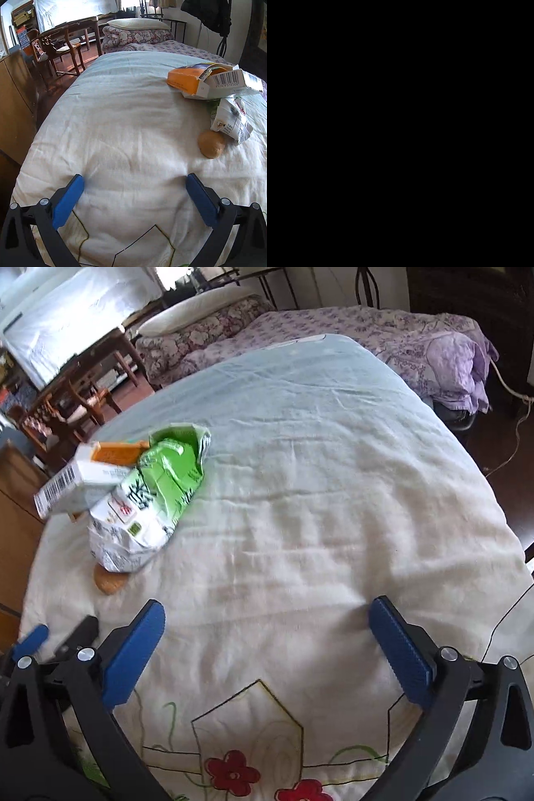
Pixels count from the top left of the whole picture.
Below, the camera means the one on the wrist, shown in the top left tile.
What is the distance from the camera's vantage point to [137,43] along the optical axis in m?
1.03

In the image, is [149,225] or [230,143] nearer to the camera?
[149,225]

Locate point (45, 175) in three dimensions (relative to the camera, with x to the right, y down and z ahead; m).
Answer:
(-0.093, 0.043, 0.106)

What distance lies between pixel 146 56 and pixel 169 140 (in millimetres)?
248

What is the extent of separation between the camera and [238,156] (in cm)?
10.7

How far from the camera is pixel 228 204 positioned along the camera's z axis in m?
0.05

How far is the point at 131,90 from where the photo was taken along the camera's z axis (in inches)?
7.17

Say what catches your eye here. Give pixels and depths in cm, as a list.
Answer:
- orange carton (186, 81): 13.2 cm
- white quilt (126, 127): 13.9 cm
- torn white box (231, 82): 8.4 cm
- round brown bun (211, 147): 10.7 cm

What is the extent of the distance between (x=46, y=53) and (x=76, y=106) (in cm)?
121.8

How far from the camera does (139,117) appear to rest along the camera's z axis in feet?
0.48

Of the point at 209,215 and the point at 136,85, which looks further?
the point at 136,85

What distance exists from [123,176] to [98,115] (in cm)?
8.4

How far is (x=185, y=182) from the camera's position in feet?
0.32

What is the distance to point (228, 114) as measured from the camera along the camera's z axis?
100 millimetres

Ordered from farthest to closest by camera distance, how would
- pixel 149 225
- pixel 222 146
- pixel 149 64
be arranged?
pixel 149 64 > pixel 222 146 > pixel 149 225

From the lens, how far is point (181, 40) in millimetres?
1401

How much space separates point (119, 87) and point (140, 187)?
0.494ft

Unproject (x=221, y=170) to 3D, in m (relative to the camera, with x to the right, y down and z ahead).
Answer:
(0.088, 0.036, 0.101)
